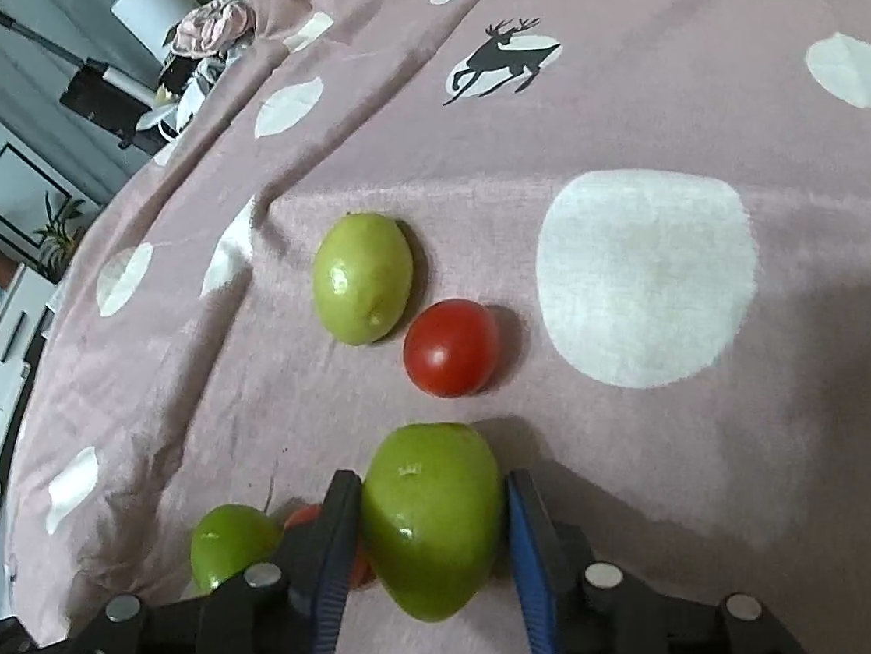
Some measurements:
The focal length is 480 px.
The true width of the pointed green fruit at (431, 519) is 3 cm.
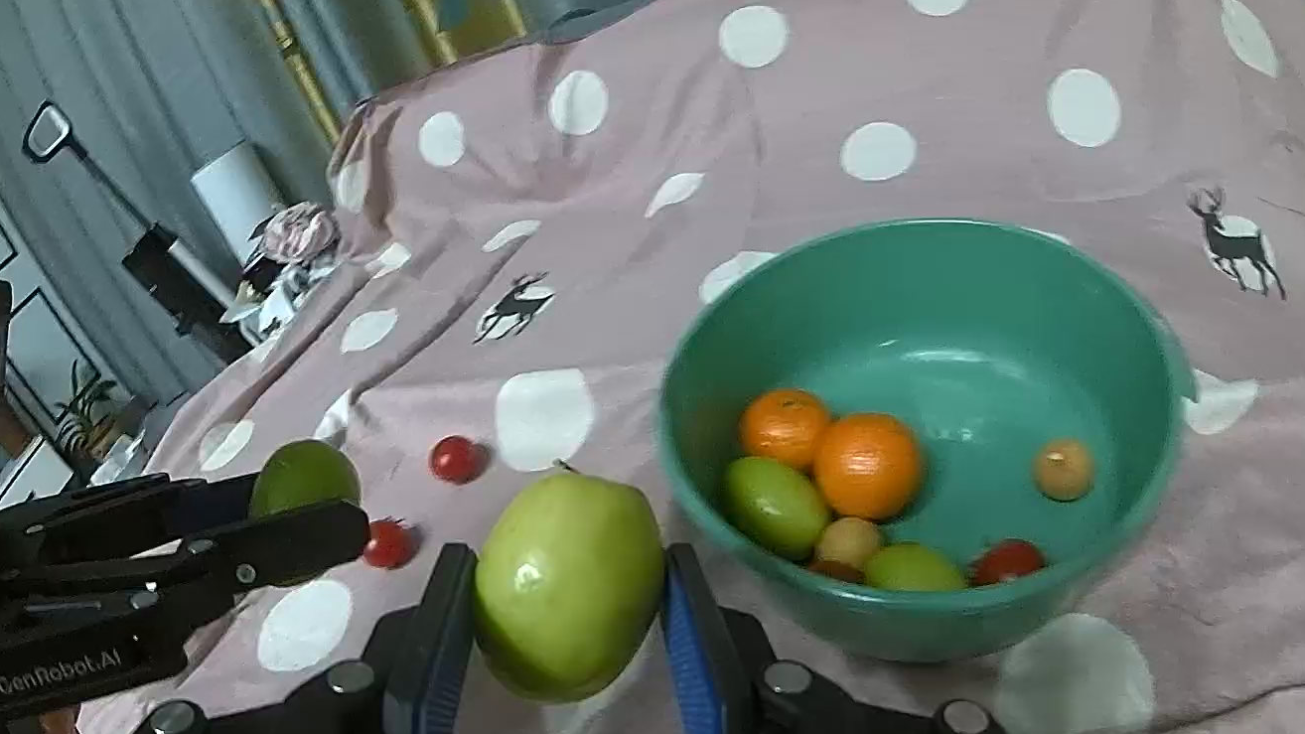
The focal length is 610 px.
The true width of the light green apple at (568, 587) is 3 cm.
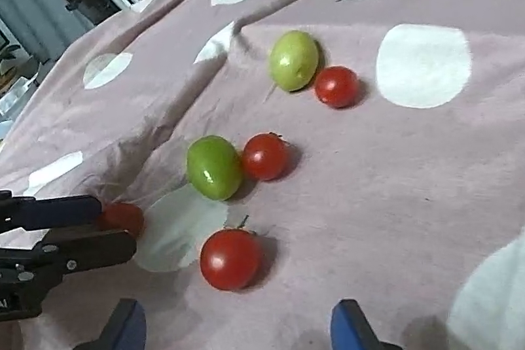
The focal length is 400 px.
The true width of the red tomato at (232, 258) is 3 cm.
